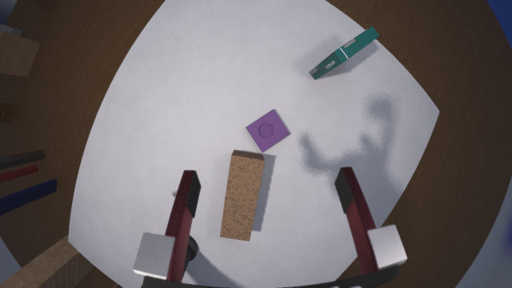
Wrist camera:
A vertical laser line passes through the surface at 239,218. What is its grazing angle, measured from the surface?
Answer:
About 90°.
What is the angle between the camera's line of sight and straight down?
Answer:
About 6°.
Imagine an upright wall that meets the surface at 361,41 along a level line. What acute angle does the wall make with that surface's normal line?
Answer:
About 0°.
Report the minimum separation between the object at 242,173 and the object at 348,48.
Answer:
About 20.3 cm.
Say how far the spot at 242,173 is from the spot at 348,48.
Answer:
About 28.6 cm.
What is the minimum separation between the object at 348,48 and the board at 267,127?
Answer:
About 11.8 cm.
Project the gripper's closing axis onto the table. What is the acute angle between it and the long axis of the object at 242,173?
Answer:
About 79°.
